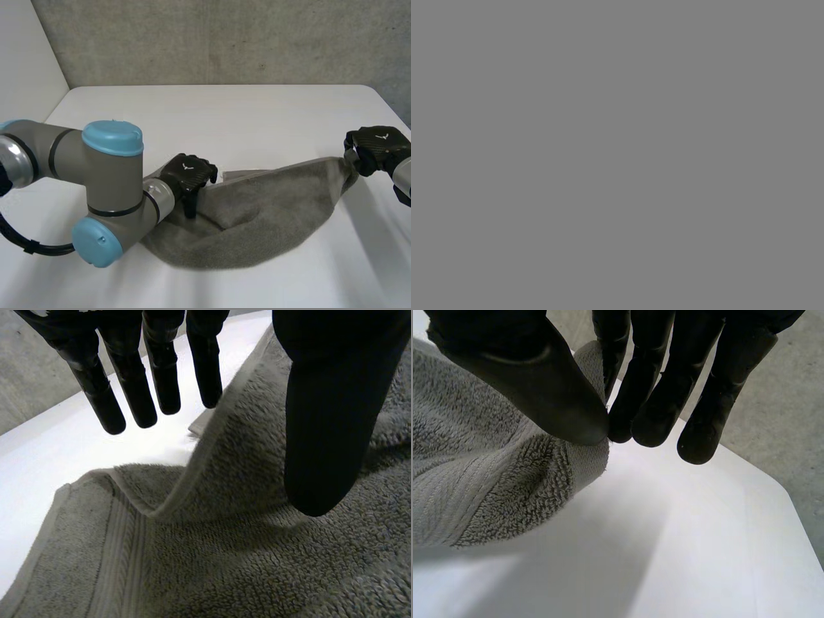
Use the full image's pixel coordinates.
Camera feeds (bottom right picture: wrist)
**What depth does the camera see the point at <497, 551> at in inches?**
I'd say 6.4 in.

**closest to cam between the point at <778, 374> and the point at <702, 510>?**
The point at <702, 510>.

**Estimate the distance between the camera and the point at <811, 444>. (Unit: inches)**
Approximately 22.0 in.

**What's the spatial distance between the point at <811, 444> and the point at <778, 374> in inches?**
The distance is about 6.8 in.

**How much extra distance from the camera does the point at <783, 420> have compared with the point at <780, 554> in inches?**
by 9.0 in

